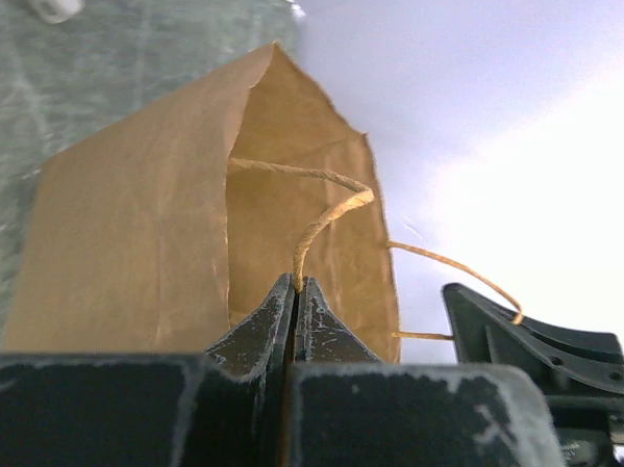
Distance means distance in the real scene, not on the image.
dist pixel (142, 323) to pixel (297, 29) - 78.8cm.
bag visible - Yes.
